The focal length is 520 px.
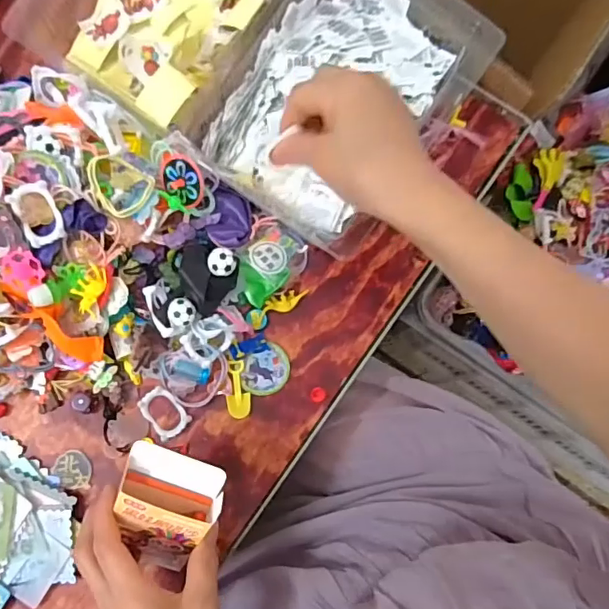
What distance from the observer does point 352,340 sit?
445 millimetres

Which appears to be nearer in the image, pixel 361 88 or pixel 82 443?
pixel 361 88

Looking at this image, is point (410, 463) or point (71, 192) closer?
point (71, 192)

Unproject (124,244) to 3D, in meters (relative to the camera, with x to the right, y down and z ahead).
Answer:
(-0.142, -0.043, 0.399)

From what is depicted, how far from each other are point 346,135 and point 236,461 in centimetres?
25.6

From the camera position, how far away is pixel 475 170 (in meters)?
0.480

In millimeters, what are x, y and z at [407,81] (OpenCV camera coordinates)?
(73, -163, 445)

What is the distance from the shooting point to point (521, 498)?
45.4 centimetres

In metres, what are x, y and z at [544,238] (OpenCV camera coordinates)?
(0.263, -0.064, 0.645)

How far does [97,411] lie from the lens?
0.412m

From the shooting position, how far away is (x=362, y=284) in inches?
17.89

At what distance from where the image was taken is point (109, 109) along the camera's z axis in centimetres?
39.0

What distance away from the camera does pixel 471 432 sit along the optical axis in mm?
514

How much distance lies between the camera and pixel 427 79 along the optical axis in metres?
0.453

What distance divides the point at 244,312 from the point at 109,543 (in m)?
0.211

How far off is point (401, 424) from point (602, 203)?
36.8cm

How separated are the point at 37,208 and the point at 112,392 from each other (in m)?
0.151

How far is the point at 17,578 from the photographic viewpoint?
37.1 centimetres

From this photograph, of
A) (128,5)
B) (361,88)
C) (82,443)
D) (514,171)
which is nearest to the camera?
(361,88)

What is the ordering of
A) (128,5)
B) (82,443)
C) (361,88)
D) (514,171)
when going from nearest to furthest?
(361,88) < (82,443) < (128,5) < (514,171)

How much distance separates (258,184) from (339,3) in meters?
0.172

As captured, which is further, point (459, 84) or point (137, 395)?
point (459, 84)

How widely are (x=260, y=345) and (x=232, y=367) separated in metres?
0.030
